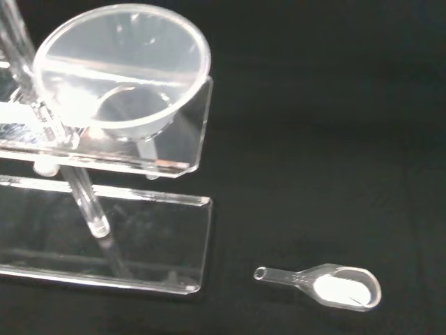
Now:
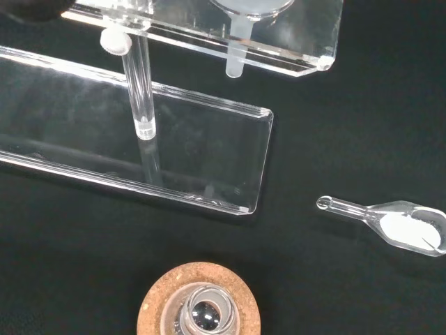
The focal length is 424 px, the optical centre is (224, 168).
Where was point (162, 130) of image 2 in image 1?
[116, 227]
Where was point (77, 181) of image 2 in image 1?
[41, 282]
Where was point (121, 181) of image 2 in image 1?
[81, 276]
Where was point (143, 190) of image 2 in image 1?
[100, 281]
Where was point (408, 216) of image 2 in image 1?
[335, 276]
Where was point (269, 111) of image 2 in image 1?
[209, 199]
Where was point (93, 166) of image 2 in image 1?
[56, 266]
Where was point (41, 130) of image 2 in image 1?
[11, 240]
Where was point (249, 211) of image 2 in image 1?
[195, 289]
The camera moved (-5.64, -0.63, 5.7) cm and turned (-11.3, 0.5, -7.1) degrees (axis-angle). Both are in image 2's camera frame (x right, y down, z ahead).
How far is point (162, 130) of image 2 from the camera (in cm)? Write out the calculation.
In image 1: (116, 227)
Lens distortion: small
Without the rotation = (116, 227) rotated by (11.3, -0.5, 7.1) degrees = (111, 129)
Shift in x = 111 - 162 = -51 px
Pixels from centre = 111 - 224 = -113 px
Depth = (focal length * move right - pixels from centre * move ahead) / shift = (424 * (-5.64) - (-113) * 5.7) / (-51) = (-2391.36 - (-644.1)) / (-51) = -1747.26 / (-51) = 34.3 cm
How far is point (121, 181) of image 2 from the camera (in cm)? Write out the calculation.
In image 1: (81, 276)
Lens distortion: small
Without the rotation = (81, 276) rotated by (11.3, -0.5, 7.1) degrees = (74, 172)
Shift in x = 74 - 121 = -47 px
Pixels from centre = 74 - 224 = -150 px
Depth = (focal length * move right - pixels from centre * move ahead) / shift = (424 * (-5.64) - (-150) * 5.7) / (-47) = (-2391.36 - (-855)) / (-47) = -1536.36 / (-47) = 32.7 cm
